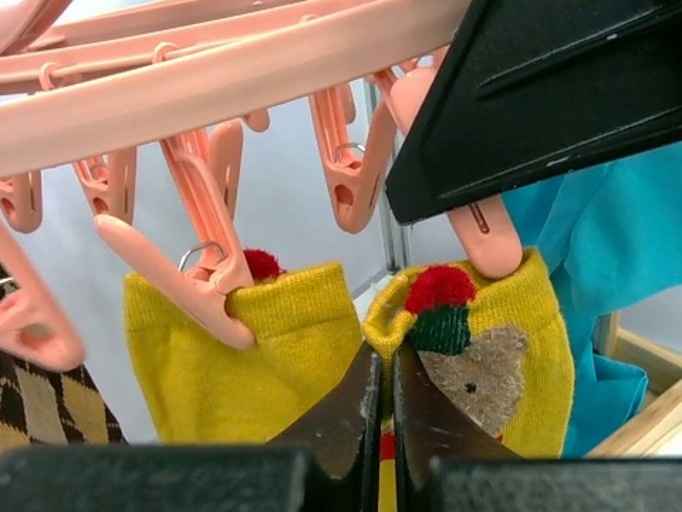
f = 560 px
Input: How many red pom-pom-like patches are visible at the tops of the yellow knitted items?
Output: Two
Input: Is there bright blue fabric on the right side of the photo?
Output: Yes
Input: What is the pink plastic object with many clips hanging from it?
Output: A clip hanger for drying laundry
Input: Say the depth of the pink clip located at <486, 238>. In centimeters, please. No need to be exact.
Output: 14
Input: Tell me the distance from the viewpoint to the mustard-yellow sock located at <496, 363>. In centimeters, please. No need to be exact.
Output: 15
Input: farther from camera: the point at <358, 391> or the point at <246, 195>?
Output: point at <246, 195>
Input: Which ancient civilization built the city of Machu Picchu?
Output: The Inca civilization
